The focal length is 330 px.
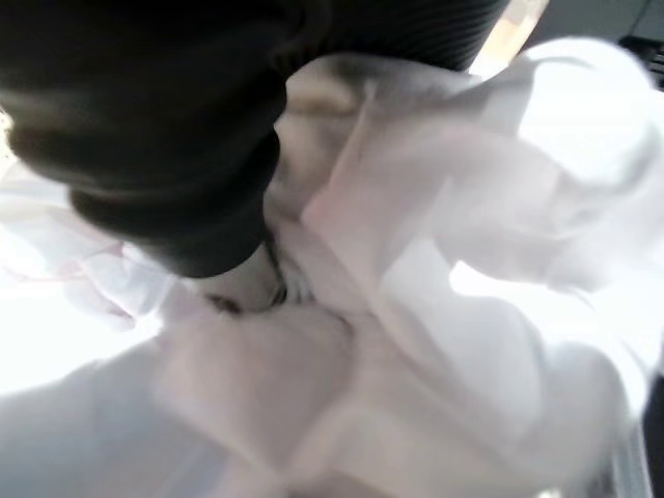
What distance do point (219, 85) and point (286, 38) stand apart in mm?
17

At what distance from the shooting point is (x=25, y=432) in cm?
11.0

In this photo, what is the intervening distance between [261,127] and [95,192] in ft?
0.158

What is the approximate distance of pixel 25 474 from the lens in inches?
4.16

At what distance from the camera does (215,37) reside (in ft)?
0.206

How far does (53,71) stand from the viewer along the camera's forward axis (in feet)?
0.222

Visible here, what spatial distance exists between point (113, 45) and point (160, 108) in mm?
16

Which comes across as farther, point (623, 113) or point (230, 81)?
point (623, 113)

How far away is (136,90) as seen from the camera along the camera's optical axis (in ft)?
0.248

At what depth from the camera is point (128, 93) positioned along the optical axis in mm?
76

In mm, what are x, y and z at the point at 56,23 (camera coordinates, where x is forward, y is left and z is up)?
(62, 50, 46)

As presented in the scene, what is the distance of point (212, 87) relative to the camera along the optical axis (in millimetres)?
74

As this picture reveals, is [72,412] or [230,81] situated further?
[72,412]

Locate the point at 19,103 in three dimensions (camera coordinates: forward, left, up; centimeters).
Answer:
(6.9, 6.3, 3.4)

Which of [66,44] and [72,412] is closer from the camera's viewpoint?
[66,44]

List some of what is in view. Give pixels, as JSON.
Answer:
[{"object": "white cloth", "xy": [466, 310]}]

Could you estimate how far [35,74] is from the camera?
2.65 inches
